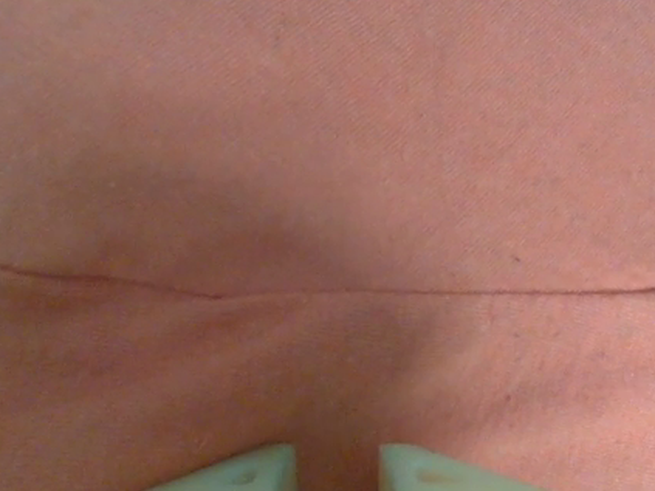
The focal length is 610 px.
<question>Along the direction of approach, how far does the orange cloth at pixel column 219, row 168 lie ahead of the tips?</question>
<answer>Roughly 0.7 in.</answer>
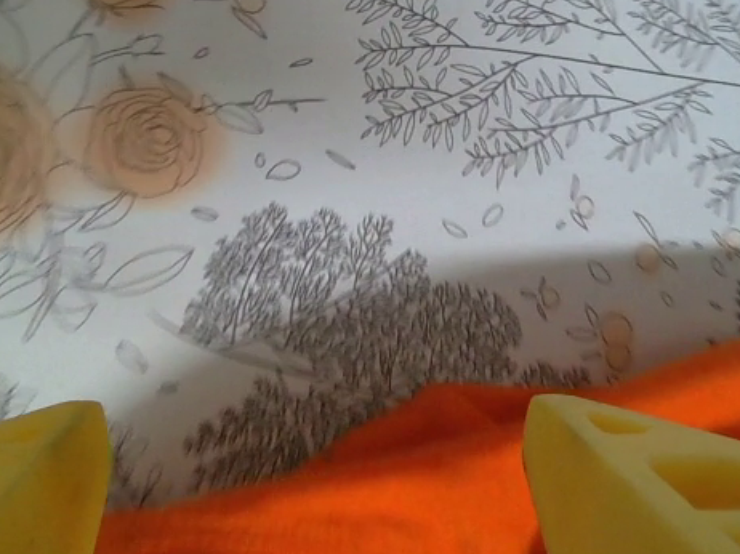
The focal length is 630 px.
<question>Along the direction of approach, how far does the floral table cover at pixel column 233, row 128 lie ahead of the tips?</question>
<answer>Roughly 3.0 in.</answer>
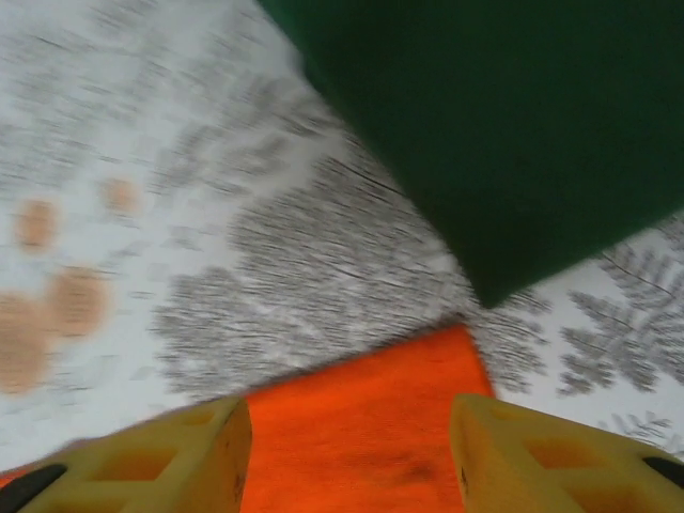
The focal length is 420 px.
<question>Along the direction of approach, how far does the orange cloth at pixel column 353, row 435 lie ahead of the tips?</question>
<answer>Roughly 1.5 in.</answer>
